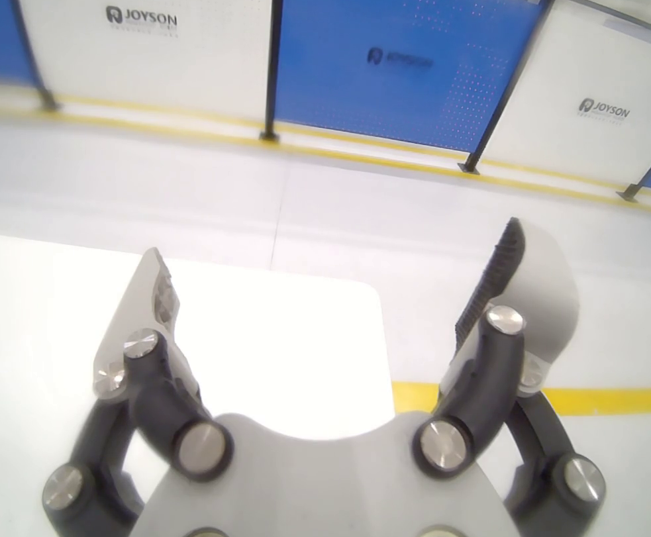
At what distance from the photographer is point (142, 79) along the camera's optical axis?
182.8 centimetres

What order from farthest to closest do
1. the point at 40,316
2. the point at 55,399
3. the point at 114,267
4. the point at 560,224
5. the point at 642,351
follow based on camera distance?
the point at 560,224 > the point at 642,351 > the point at 114,267 > the point at 40,316 > the point at 55,399

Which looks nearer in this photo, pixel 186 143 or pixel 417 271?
pixel 417 271

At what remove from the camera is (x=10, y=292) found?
40.2 cm

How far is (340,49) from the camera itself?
1.69m

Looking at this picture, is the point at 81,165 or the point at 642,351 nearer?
the point at 642,351

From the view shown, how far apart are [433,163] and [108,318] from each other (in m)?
2.14

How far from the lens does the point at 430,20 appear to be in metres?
1.57

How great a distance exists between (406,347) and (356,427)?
0.88m

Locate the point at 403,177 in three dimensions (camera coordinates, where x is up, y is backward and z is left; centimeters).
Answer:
(56.8, -193.6, -48.7)

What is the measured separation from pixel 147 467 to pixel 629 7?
291.3cm

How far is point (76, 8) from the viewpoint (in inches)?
60.40

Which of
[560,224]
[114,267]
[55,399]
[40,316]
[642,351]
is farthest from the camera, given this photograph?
[560,224]

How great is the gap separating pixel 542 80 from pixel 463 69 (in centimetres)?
54.1

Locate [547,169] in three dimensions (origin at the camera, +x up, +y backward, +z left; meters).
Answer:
(0.755, -2.302, -1.717)

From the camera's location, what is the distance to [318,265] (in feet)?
4.51

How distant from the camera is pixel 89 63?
1755 mm

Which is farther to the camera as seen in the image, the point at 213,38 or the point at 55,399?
the point at 213,38

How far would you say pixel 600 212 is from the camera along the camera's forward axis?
2.04 meters

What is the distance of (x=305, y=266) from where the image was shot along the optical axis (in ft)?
4.45

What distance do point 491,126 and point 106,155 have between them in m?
2.38

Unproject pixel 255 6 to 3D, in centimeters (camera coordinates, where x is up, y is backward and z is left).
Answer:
(140.4, -153.5, 38.0)

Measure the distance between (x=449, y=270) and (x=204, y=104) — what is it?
5.854ft
